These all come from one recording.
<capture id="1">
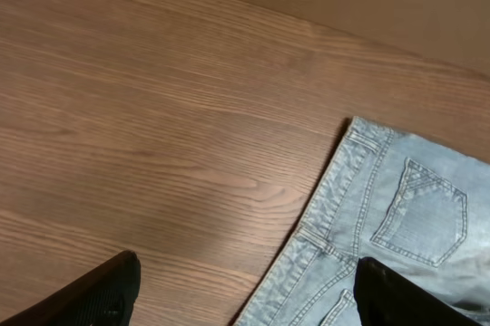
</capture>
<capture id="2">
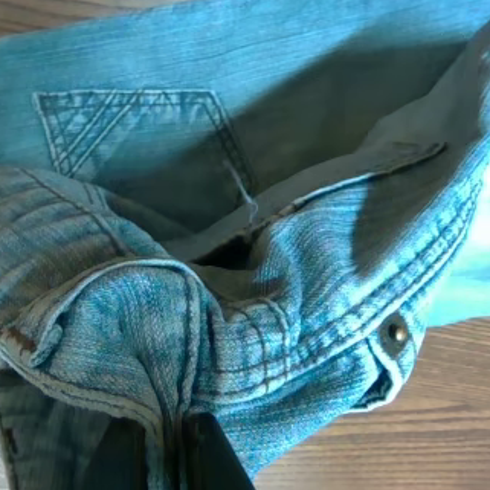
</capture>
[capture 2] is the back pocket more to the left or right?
Left.
